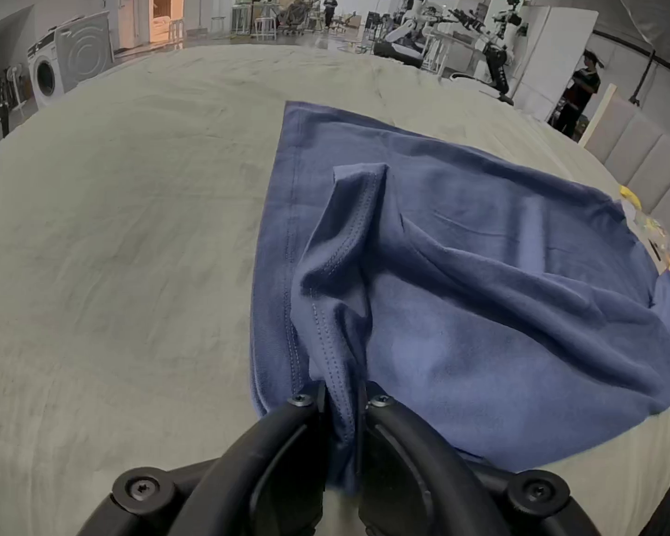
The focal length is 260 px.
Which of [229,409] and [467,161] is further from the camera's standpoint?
[467,161]

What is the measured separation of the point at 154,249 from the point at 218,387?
84 mm

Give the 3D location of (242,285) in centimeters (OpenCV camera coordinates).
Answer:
(-4.4, 0.8, 12.1)

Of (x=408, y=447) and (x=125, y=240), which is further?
(x=125, y=240)

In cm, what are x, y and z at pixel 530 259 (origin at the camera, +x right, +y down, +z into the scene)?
(14.8, -0.7, 16.5)

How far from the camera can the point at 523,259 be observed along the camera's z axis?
6.47 inches

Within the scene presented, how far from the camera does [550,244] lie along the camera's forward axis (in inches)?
7.26

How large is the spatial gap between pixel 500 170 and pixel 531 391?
22.3cm

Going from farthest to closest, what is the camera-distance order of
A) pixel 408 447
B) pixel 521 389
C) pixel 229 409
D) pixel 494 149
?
pixel 494 149 → pixel 521 389 → pixel 229 409 → pixel 408 447

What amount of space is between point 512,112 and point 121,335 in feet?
3.118

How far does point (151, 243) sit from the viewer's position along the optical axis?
0.408ft

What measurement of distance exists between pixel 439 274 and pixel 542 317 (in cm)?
7.7

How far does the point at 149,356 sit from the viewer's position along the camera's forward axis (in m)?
0.092

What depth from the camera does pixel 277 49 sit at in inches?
20.63

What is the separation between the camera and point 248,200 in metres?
0.154

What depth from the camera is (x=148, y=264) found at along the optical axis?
0.383ft

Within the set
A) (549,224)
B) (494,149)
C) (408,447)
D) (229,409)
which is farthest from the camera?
(494,149)

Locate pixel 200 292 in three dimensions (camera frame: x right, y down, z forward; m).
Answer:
(-0.063, 0.012, 0.114)

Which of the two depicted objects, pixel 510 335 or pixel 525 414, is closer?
pixel 525 414

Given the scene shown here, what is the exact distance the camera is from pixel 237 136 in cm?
19.9

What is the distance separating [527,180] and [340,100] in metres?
0.243

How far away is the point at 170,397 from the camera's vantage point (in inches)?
3.33

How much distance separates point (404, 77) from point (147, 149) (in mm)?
549
